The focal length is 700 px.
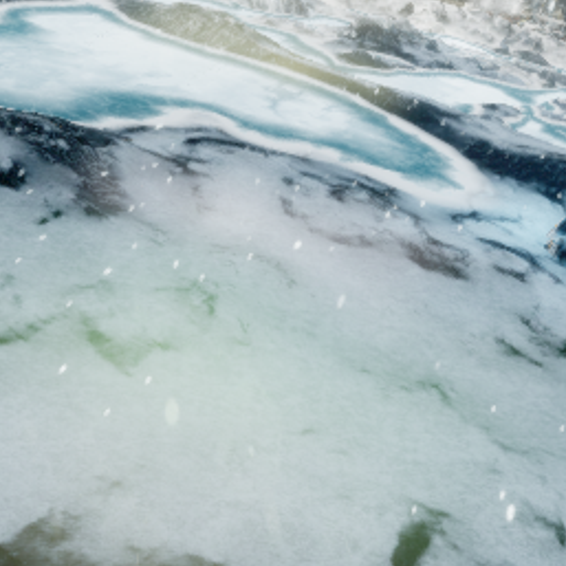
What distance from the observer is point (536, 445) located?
8.35 m

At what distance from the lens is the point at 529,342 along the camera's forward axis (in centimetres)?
1006

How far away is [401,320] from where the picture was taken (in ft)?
32.4

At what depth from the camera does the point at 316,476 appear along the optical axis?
7.04 metres

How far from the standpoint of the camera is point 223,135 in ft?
47.5

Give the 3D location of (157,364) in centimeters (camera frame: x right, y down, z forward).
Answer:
(-134, 78, 778)

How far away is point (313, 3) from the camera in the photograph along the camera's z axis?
104 ft

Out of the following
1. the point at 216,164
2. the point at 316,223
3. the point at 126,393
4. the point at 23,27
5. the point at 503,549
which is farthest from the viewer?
the point at 23,27

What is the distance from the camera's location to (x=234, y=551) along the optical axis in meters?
6.12

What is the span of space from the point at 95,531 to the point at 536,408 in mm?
5413

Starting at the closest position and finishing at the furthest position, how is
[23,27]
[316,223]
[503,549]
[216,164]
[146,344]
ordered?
[503,549], [146,344], [316,223], [216,164], [23,27]

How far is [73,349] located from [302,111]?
483 inches

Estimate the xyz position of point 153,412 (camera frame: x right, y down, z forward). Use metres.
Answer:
(-1.28, 1.18, 7.25)

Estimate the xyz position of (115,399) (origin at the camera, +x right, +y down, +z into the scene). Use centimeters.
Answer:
(-165, 106, 727)

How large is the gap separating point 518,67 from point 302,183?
2016cm

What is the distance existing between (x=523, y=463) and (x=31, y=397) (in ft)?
16.5

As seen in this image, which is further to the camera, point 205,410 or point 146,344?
point 146,344

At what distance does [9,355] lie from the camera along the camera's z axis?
23.9 feet

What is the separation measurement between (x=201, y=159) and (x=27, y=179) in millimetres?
3564

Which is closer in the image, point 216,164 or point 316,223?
point 316,223

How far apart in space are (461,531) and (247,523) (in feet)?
6.34

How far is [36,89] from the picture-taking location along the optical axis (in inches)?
597
